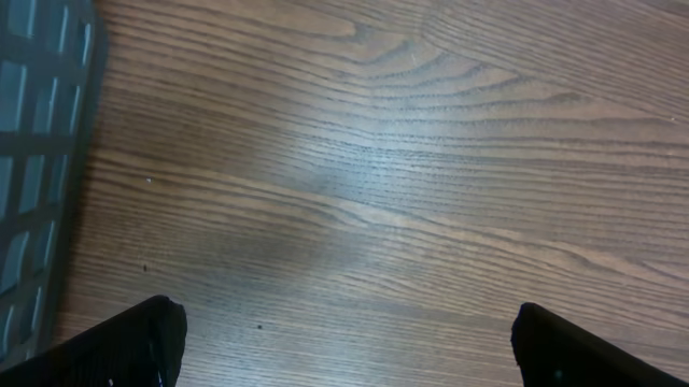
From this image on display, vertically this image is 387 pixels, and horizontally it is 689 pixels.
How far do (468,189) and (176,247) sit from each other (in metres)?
0.221

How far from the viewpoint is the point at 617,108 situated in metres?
0.288

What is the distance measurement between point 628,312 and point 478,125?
22.6 cm

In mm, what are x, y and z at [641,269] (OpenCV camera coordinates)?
(265, 67, 311)

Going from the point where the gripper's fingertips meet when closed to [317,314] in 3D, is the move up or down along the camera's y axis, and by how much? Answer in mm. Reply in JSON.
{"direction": "down", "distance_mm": 57}

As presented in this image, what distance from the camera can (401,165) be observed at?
0.861 feet

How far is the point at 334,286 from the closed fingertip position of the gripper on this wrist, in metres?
0.173

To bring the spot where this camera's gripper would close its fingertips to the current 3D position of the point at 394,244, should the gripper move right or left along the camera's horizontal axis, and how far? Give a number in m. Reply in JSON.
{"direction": "right", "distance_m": 0.038}

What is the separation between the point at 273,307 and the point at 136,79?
183 mm

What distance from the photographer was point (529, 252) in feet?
0.949

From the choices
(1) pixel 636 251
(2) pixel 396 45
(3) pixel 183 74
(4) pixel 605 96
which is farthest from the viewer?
(1) pixel 636 251

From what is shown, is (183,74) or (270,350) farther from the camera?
(270,350)

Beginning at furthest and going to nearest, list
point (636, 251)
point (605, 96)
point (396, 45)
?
point (636, 251)
point (605, 96)
point (396, 45)

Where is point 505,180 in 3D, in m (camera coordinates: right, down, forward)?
(0.127, -0.012, 0.278)

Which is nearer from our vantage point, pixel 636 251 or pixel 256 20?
pixel 256 20

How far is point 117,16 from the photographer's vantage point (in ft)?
0.724

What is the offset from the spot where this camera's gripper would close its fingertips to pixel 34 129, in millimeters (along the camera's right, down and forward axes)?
(-136, -62, 57)

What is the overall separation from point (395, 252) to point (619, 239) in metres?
0.204

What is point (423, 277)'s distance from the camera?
0.904 feet

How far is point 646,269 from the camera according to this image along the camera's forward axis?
31.1cm

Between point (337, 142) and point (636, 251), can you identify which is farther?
point (636, 251)

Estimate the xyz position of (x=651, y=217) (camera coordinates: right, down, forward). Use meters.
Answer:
(0.271, 0.020, 0.306)

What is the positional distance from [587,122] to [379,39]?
18.5 centimetres

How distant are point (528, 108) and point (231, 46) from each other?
226 mm

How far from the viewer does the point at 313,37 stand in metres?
0.242

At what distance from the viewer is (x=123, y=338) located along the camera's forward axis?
2.92 inches

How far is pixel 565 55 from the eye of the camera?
0.902ft
